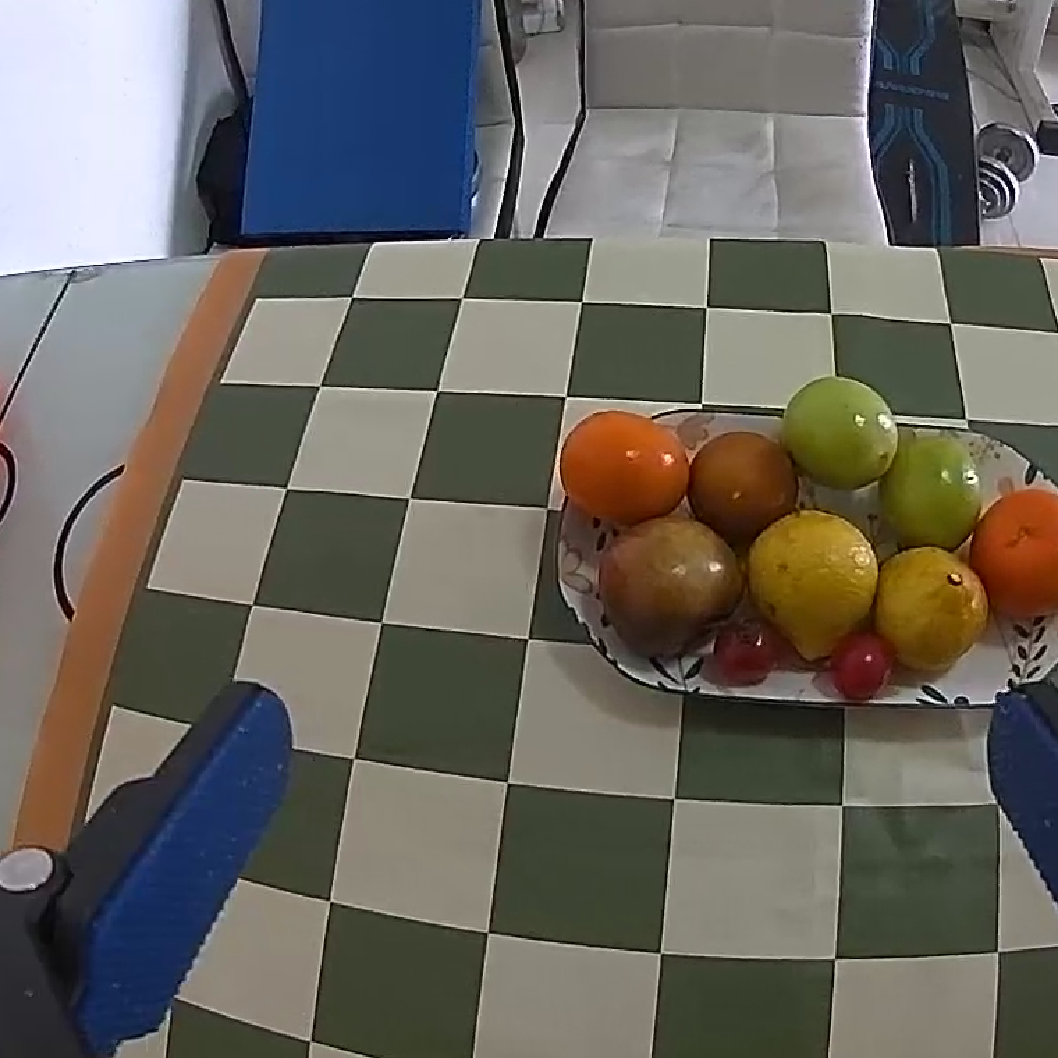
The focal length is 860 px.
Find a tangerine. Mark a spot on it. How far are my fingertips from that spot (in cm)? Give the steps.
Where the fingertips would meet: pixel (631, 662), depth ≈ 13.1 cm
Tangerine: pixel (622, 468), depth ≈ 39.3 cm
Ahead = object depth − fingertip depth = 39.3 − 13.1 = 26.2 cm
Right of the fingertips ≈ -0.5 cm
Down from the fingertips ≈ -2.1 cm
Distance = √(ahead² + right² + down²) = √(26.2² + (-0.5)² + (-2.1)²) = 26.3 cm
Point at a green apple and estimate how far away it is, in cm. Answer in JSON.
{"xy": [932, 487], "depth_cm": 39.6}
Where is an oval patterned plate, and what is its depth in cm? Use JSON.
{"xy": [1009, 657], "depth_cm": 38.5}
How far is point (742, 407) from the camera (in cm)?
48.9
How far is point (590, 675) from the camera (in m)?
0.407
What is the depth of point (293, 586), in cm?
43.8
